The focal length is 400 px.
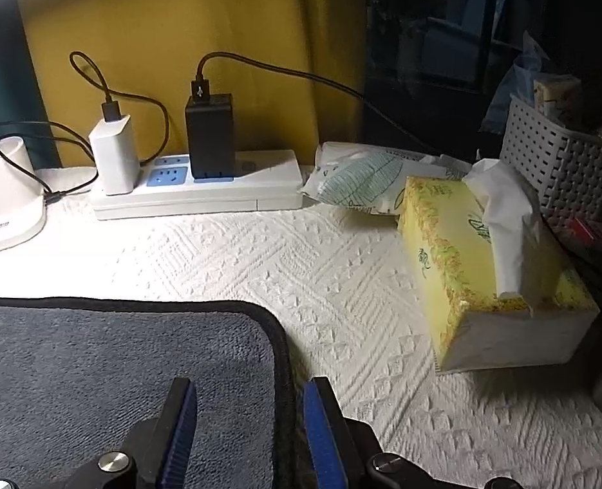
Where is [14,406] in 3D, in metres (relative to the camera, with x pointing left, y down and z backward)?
(0.159, 0.089, -0.166)

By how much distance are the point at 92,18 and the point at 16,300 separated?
0.253 metres

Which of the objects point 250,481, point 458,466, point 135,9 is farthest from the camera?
point 135,9

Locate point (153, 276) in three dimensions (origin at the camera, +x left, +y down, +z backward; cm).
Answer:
(10.6, 2.3, -27.3)

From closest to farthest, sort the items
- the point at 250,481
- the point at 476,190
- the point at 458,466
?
the point at 250,481, the point at 458,466, the point at 476,190

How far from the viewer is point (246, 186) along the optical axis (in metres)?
0.336

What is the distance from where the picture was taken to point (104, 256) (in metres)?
0.286

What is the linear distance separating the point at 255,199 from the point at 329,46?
152 millimetres

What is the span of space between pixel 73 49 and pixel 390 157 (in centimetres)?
30.4

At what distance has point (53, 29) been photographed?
0.284m

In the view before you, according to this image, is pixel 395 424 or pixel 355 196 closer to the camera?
pixel 395 424

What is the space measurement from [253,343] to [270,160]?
206 millimetres

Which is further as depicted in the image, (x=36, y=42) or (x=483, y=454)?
(x=36, y=42)

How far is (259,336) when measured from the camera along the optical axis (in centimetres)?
22.5

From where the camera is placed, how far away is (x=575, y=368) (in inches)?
8.75

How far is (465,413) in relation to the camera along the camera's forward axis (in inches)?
7.83

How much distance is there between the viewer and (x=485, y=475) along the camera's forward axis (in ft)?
0.549

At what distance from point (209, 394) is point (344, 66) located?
0.300m

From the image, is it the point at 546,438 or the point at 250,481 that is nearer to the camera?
the point at 250,481

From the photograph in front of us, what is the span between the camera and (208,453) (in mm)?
161

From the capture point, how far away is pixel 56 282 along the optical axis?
259mm

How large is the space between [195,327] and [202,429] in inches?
2.78

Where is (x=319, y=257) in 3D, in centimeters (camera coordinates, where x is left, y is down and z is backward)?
(-1.4, 0.9, -30.2)
